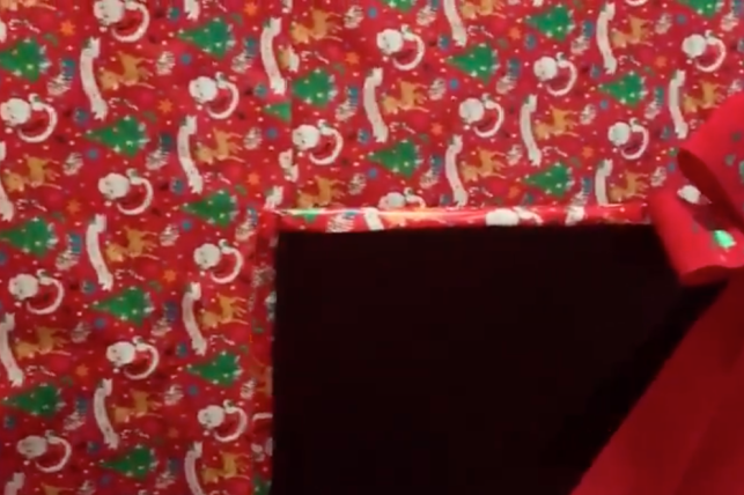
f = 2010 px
> how far between the bow ribbon tail @ <742, 423> and the computer monitor @ <459, 367>
[1] 1.7 feet
[2] 0.9 feet
2
> Checking: how far is the computer monitor from my camera right now?
[1] 5.7 feet
[2] 8.5 feet
1
> Tell me the distance between the camera and the bow ribbon tail @ <742, 423>.
[1] 5.9 feet
[2] 1.6 feet
[3] 11.5 feet
[4] 3.0 feet
1
